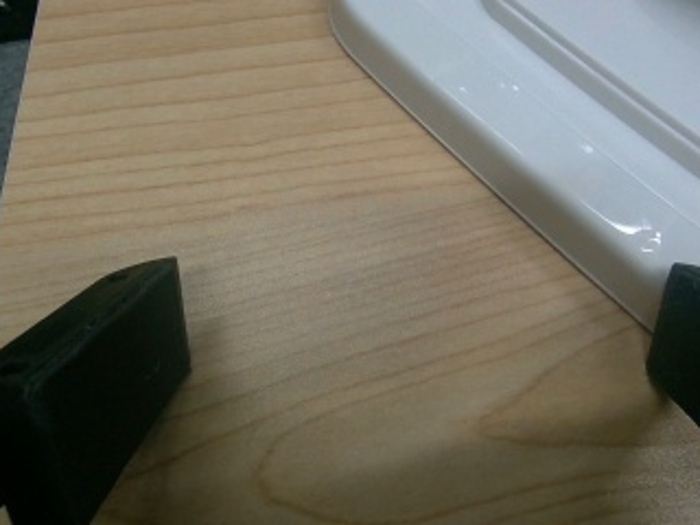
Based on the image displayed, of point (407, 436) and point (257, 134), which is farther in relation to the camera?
point (257, 134)

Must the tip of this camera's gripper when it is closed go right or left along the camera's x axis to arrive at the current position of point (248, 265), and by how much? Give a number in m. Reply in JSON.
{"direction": "left", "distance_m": 0.039}

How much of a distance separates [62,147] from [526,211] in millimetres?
118

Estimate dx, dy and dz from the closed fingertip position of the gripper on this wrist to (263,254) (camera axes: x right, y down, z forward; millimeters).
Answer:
(-35, -4, 0)

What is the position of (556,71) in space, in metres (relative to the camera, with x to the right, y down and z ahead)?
(0.056, -0.052, 0.126)

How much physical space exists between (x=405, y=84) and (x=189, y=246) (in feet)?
0.228

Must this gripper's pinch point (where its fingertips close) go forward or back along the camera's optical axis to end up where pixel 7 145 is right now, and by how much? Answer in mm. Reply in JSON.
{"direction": "forward", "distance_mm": 779}

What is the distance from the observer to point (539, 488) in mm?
89

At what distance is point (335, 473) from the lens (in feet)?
0.301

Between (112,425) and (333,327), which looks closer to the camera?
(112,425)

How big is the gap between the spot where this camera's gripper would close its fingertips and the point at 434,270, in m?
0.005

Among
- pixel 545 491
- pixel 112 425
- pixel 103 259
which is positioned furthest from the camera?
pixel 103 259

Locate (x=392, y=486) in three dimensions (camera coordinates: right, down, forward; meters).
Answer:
(0.008, 0.043, 0.090)

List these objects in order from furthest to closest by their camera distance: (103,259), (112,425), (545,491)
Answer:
(103,259) → (545,491) → (112,425)

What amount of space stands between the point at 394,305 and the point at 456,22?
86 millimetres

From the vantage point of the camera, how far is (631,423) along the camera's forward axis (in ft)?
0.306

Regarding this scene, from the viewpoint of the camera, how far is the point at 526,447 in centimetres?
9.2

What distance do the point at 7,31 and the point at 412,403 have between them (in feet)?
4.091

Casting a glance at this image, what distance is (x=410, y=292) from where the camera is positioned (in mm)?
106

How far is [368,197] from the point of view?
116mm

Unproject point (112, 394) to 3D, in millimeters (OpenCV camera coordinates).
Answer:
(-32, 18, 65)

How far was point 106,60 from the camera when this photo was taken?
5.43 inches

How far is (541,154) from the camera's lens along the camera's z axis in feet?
0.358

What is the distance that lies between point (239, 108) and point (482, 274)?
7.8cm

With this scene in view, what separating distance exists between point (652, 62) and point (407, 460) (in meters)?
0.124

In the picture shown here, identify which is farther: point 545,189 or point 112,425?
point 545,189

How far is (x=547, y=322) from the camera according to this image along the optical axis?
0.337 ft
